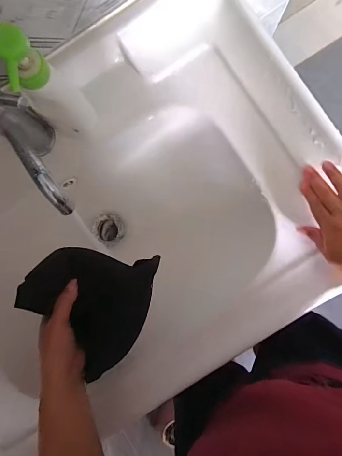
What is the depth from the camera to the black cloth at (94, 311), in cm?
43.9
